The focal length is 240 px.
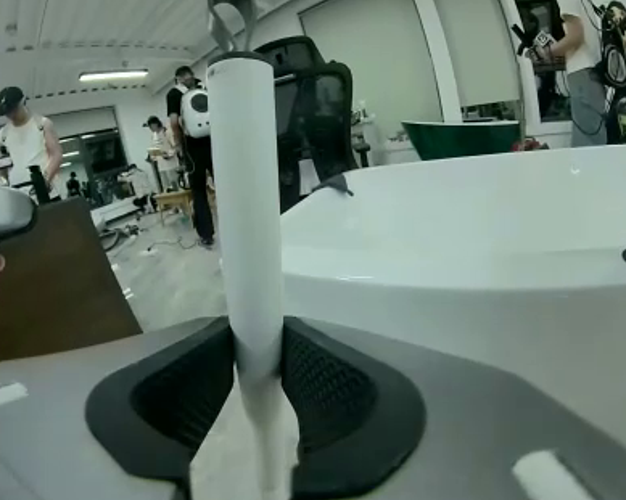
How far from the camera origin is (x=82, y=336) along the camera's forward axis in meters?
0.520

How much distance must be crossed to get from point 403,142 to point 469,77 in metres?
1.091

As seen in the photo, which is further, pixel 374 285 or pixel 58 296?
pixel 58 296

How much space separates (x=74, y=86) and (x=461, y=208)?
540.3 cm

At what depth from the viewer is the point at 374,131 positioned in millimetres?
2769

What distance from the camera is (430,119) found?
2.605 metres

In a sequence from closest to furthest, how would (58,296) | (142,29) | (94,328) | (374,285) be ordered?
(374,285), (58,296), (94,328), (142,29)

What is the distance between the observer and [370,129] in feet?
8.844

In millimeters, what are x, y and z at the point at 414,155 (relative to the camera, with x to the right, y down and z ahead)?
(1286, -1105, 2813)

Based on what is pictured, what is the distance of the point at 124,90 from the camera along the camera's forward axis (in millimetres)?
3174

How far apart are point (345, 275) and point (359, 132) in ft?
8.844

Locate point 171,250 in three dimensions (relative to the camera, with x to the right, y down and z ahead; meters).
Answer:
(-1.302, 0.046, 2.032)

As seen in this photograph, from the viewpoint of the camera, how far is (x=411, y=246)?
78.7 centimetres

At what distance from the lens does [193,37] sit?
257.8cm

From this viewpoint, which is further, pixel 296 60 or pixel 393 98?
pixel 393 98

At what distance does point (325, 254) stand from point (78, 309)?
0.714 metres

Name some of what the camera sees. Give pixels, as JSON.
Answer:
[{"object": "white bathtub", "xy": [499, 237]}]

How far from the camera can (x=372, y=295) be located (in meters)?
0.280
